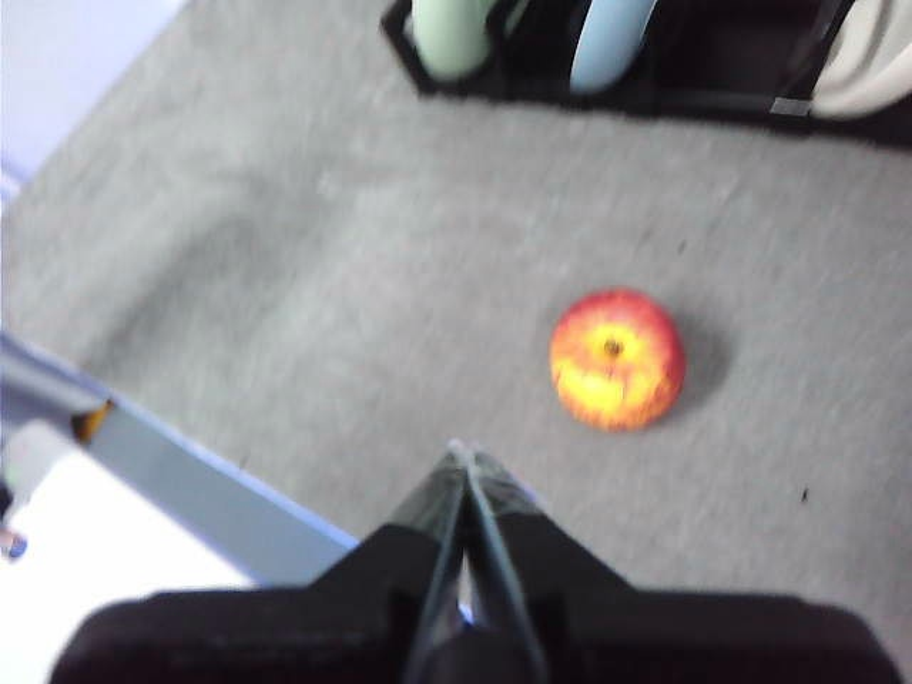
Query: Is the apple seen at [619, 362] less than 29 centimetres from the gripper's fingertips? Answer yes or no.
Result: yes
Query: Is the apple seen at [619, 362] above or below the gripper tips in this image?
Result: above
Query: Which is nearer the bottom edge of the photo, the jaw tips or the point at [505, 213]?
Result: the jaw tips
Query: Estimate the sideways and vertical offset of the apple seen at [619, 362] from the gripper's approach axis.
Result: 7.5 centimetres right, then 5.2 centimetres down
